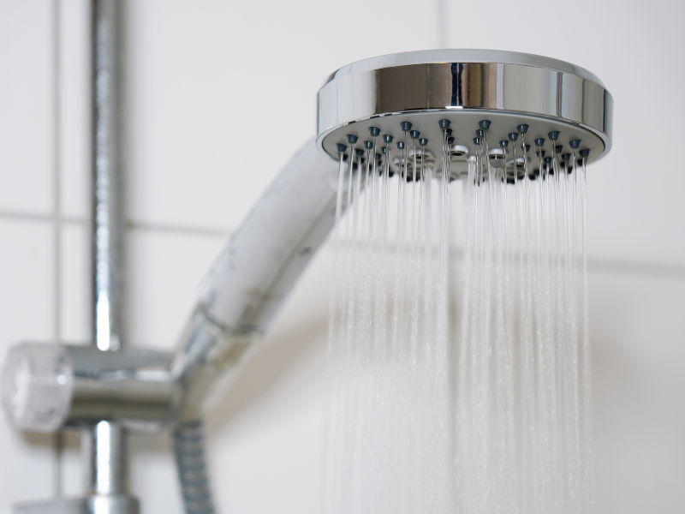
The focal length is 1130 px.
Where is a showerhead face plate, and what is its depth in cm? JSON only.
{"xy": [466, 104], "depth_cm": 41.6}
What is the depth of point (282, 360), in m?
0.618
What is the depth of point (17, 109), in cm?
56.1
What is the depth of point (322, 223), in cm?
49.0
